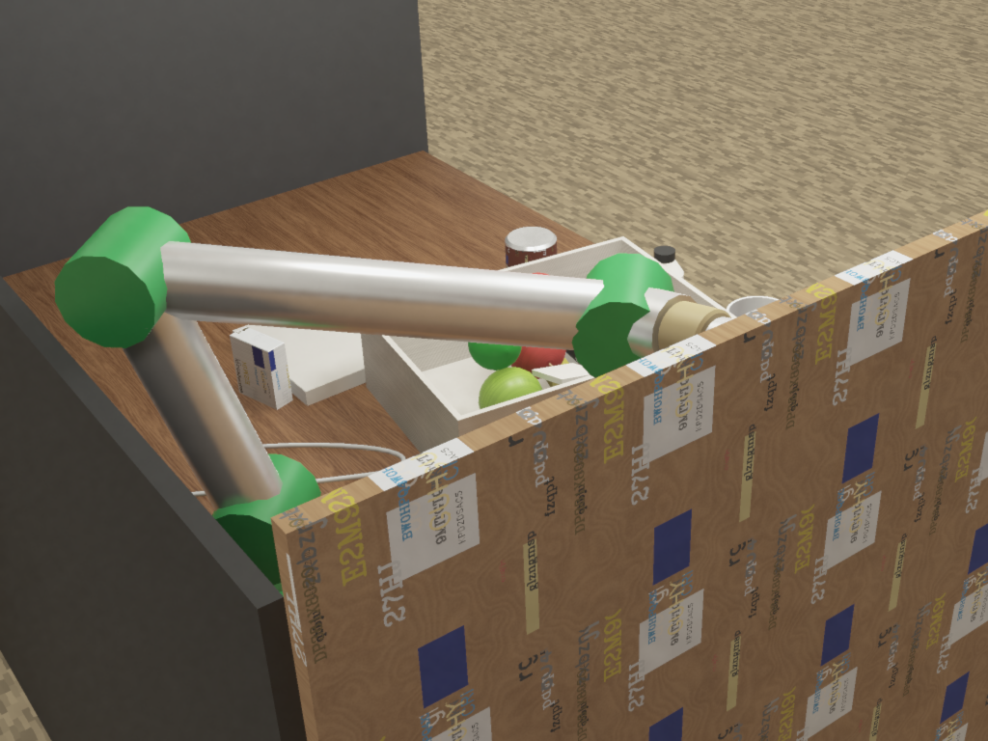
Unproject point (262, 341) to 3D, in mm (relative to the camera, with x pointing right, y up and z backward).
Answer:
(-298, 38, -1723)

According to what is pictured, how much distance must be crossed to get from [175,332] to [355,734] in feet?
1.600

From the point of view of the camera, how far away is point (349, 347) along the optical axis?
1831 mm

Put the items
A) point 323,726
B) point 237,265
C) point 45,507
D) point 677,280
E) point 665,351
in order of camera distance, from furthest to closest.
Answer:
point 677,280
point 45,507
point 237,265
point 665,351
point 323,726

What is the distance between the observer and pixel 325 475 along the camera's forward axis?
63.76 inches

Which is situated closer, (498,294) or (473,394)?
(498,294)

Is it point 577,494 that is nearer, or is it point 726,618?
point 577,494

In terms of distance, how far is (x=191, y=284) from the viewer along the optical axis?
1.226 m

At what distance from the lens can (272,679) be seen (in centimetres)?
93.9

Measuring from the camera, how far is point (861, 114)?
4389mm

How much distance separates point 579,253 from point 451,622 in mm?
991

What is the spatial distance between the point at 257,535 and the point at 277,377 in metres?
0.436

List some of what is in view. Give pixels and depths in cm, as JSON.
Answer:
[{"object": "tile", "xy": [561, 372], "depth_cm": 165.1}]

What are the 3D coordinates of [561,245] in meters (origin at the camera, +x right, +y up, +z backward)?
(0.106, 0.198, -2.122)

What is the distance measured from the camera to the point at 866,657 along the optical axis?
4.247 feet

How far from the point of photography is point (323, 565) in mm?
824

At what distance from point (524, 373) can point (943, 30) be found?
4.036 m

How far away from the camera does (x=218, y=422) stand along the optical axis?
1.291 m
